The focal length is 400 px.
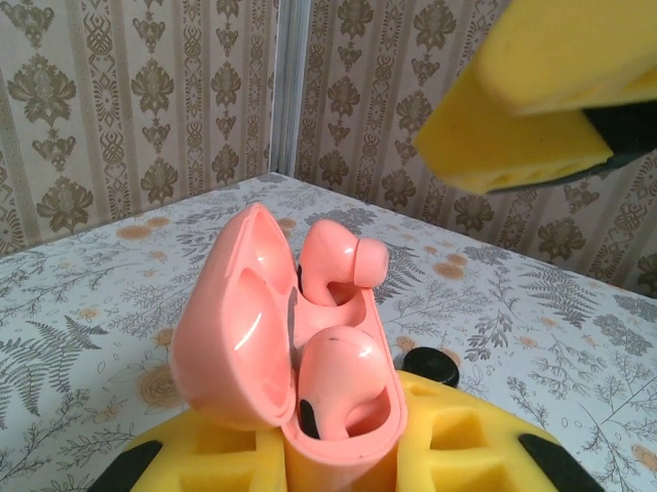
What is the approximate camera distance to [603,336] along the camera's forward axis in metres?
0.441

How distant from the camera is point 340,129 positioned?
2.508ft

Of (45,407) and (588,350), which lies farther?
(588,350)

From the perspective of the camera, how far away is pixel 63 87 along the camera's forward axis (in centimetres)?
45.4

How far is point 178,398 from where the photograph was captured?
0.298 metres

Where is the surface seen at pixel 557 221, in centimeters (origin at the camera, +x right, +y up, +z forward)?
(35.3, 3.9, 62.0)

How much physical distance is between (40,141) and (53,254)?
0.132 meters

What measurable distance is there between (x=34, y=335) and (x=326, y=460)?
0.371m

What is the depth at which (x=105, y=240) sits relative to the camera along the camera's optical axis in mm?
483

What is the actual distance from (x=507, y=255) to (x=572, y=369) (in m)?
0.237

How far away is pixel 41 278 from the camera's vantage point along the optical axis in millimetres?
402

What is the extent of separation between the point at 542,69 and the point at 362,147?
699 millimetres

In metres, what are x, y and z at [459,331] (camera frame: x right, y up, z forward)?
(0.133, -0.089, 0.416)

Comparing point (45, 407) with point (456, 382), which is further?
point (456, 382)

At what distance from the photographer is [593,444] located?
311 mm

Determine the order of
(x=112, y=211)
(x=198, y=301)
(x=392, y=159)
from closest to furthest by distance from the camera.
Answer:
(x=198, y=301), (x=112, y=211), (x=392, y=159)

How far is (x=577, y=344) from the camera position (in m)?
0.424

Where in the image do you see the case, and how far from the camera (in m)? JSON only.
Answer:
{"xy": [341, 448], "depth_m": 0.063}
